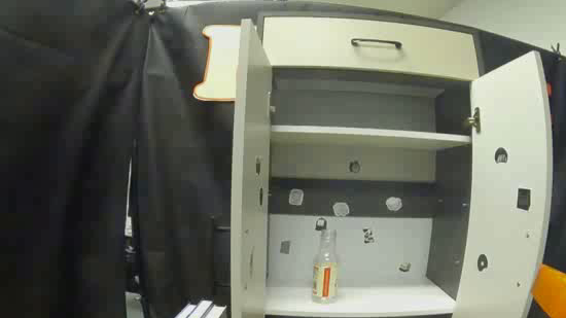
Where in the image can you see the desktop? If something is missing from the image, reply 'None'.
None

At which pixel can you see a cabinet, and how far away, in inches? If something is missing from the image, reply 'None'.
(369, 46), 26.0in

